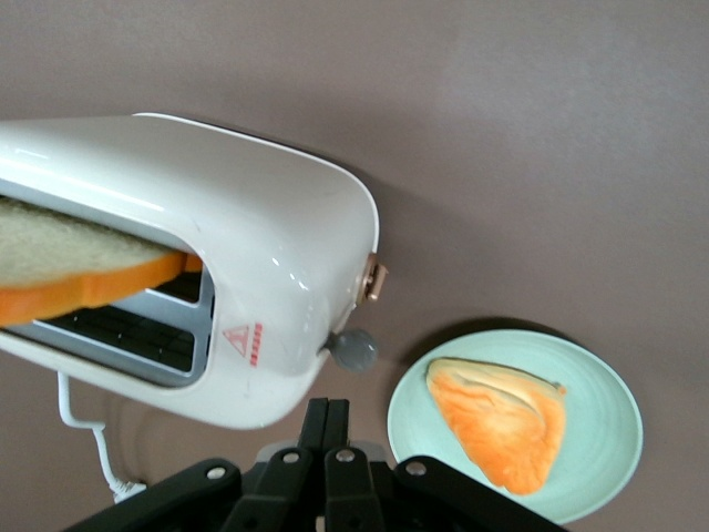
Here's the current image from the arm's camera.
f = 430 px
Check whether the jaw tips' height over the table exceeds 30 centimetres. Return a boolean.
false
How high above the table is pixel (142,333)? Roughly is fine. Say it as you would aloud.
fourteen centimetres
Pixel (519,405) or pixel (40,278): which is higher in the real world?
pixel (40,278)
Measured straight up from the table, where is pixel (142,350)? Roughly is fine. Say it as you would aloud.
fifteen centimetres
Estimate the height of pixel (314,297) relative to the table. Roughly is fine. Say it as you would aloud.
fifteen centimetres
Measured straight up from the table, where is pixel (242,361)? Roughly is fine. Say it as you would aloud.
sixteen centimetres
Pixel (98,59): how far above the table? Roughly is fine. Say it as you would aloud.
zero centimetres
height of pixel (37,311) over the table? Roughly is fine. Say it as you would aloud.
twenty-one centimetres
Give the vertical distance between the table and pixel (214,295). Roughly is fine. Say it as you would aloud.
sixteen centimetres
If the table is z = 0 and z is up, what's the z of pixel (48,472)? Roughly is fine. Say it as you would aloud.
zero centimetres
